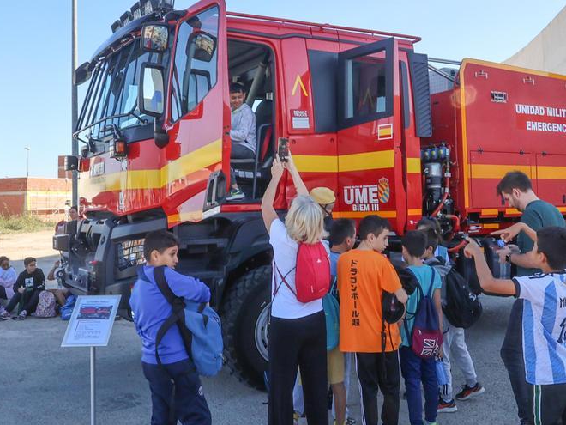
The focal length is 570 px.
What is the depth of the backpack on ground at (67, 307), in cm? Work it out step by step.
Opposite edges: (71, 294), (63, 320)
Physical size ≈ 40.5 cm
Apparent size = sqrt((71 - 63)^2 + (320 - 294)^2) = 27 px
Distance from the camera = focal length * physical size / apparent size = 570 * 40.5 / 27 = 855.0 cm
